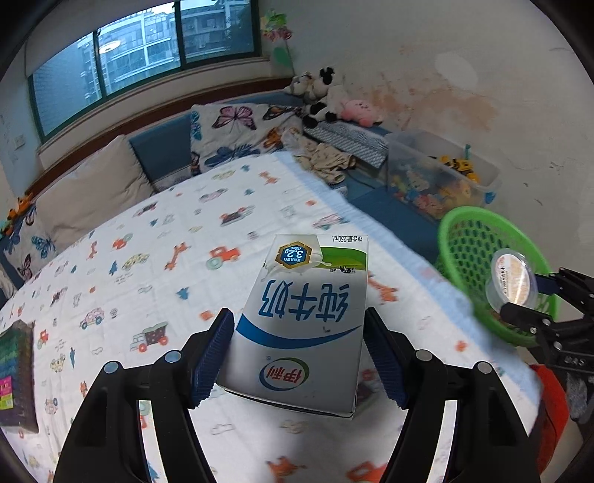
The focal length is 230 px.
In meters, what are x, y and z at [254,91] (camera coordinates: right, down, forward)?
(-0.272, -1.059, 1.219)

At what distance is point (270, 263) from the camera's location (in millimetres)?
137

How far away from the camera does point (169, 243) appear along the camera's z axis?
0.303 metres

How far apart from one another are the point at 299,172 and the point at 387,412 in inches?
15.80

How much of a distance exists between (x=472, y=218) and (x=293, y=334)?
0.404 metres

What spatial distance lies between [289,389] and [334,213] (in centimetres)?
27.7

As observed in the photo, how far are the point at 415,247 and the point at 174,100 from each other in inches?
69.85

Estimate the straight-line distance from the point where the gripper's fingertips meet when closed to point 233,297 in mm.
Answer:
128

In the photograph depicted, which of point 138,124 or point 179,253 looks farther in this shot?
point 138,124

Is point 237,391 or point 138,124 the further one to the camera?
point 138,124

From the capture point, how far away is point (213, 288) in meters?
0.246

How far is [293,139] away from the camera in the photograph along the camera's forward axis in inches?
39.65

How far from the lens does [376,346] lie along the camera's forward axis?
91 millimetres

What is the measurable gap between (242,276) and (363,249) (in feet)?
0.533

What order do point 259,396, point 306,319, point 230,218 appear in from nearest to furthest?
point 259,396 < point 306,319 < point 230,218

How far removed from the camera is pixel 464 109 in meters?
0.597

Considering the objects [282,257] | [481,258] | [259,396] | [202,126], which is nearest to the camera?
[259,396]

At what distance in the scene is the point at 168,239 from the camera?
310 millimetres

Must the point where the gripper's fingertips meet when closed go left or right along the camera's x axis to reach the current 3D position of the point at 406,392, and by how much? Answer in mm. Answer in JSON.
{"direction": "right", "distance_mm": 37}

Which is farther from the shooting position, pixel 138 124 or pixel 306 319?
pixel 138 124

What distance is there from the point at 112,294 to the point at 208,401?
211mm

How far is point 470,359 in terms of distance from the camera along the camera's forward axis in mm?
165

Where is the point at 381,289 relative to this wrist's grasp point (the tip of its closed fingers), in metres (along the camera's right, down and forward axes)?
(0.092, 0.005, 0.103)

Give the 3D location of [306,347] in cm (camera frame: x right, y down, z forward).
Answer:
(0.5, 4.2, 9.6)

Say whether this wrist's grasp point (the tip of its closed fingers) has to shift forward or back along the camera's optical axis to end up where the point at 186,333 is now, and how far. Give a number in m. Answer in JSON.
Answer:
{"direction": "forward", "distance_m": 0.077}

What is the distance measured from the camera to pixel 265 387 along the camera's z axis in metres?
0.085

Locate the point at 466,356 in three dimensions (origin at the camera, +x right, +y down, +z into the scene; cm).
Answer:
(17.3, 10.5, 16.8)
